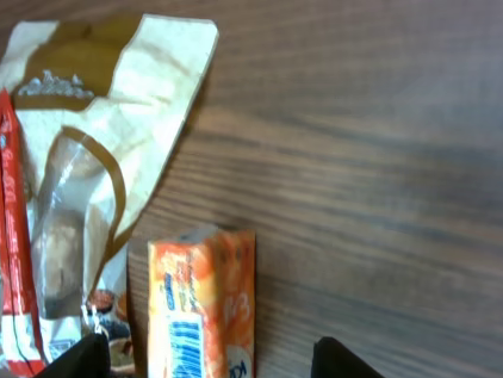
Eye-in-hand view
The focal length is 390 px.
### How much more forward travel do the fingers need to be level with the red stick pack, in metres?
0.084 metres.

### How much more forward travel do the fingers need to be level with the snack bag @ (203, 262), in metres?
0.046 metres.

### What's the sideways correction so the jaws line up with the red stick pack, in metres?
0.102 metres to the left.

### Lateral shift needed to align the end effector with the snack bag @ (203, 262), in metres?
0.004 metres to the left.

